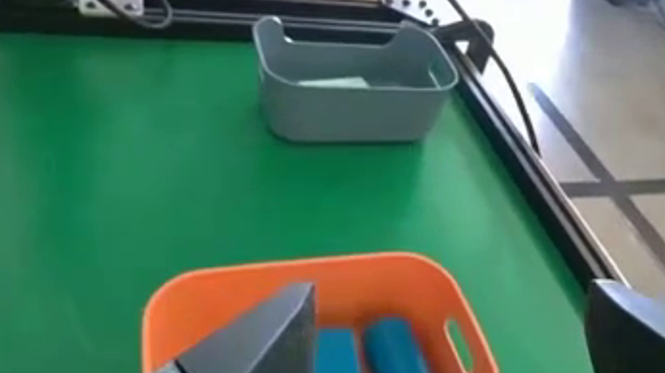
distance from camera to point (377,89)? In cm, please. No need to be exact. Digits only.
46

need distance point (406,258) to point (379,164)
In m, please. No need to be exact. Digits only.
0.17

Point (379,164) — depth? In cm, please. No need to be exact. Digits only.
49

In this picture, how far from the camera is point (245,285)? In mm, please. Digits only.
315

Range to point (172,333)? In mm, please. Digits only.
306

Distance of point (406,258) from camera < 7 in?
no

